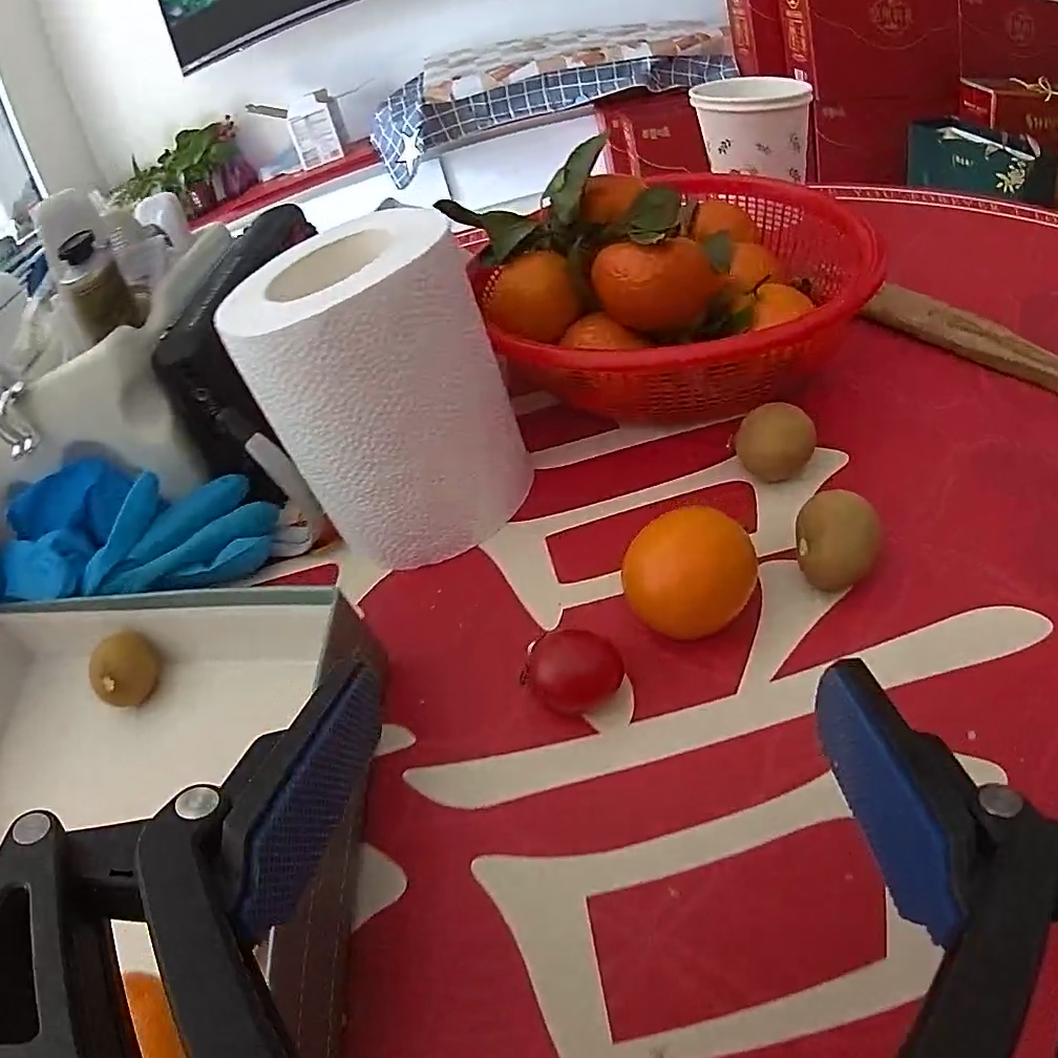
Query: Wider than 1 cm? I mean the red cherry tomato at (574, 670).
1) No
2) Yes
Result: 2
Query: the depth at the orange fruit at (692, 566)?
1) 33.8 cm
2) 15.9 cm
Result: 2
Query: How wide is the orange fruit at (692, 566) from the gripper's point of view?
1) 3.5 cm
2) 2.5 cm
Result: 1
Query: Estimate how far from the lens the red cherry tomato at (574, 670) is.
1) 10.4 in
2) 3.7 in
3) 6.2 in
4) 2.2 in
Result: 3
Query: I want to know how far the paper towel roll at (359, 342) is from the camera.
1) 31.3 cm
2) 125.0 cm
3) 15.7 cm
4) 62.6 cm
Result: 3
